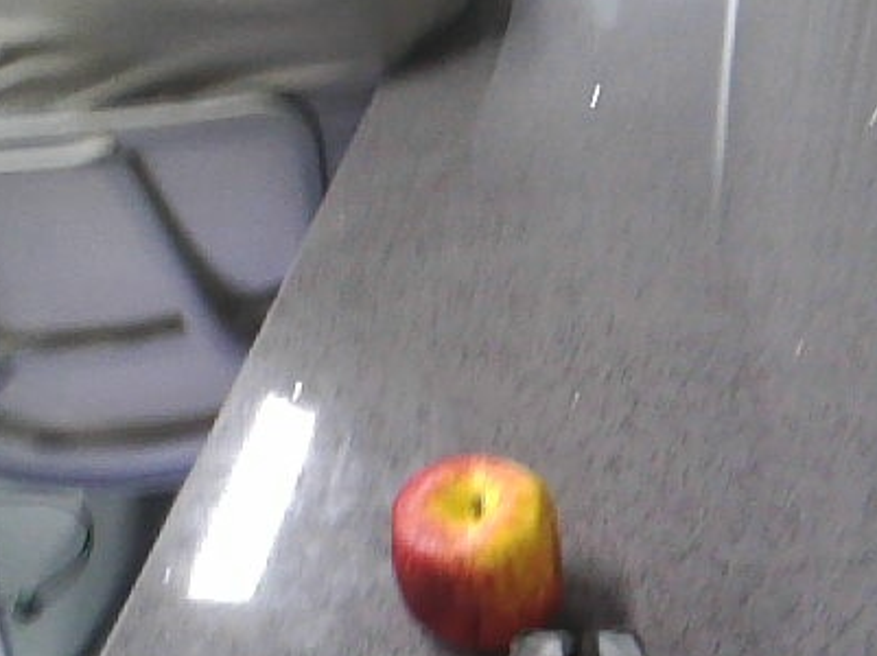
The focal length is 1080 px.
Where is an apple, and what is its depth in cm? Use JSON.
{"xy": [475, 552], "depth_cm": 40.6}
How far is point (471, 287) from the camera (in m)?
0.668
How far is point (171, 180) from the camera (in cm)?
89.2
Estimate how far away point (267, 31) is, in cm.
86.7
